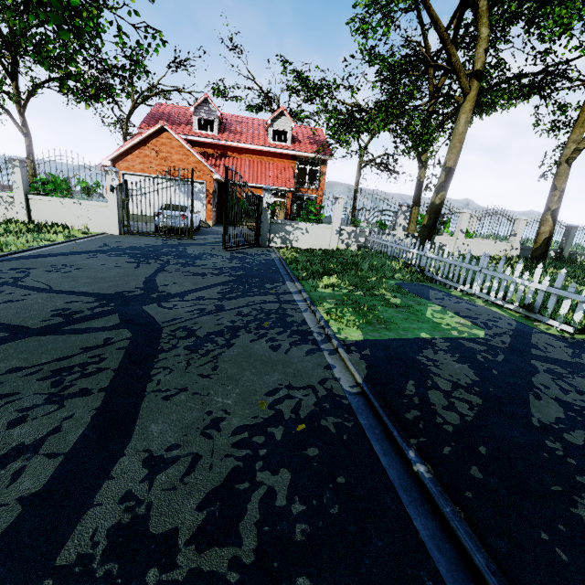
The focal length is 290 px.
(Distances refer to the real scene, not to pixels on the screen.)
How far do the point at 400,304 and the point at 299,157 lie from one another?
2265 cm

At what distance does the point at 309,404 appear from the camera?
287 centimetres

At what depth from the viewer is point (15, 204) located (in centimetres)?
1145

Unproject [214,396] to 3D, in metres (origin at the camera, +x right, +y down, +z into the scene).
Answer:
(-0.76, 1.00, 2.83)

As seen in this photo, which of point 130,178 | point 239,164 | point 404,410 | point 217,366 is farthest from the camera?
point 239,164

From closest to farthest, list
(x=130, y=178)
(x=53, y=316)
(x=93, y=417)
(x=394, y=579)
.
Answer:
1. (x=394, y=579)
2. (x=93, y=417)
3. (x=53, y=316)
4. (x=130, y=178)

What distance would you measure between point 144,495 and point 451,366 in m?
3.55

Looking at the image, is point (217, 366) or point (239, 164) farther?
point (239, 164)

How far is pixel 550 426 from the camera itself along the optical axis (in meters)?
2.78

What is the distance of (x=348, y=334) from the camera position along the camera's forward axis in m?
4.64

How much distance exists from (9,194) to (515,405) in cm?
1640

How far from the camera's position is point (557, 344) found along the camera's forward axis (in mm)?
4809

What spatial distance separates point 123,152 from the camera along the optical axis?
59.0 feet

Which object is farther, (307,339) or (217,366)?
(307,339)

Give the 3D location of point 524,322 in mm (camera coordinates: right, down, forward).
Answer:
(4611, 591, 5820)

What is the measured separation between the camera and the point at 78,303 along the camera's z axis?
15.4 ft

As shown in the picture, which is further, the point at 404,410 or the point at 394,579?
the point at 404,410

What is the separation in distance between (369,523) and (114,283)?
5.89m

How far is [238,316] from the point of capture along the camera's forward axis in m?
4.85

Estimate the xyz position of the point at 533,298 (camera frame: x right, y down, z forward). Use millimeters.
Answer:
(5092, 126, 6184)

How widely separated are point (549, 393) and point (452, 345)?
1224 mm

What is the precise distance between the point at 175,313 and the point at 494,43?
20.1 metres

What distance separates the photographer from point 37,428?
2236mm
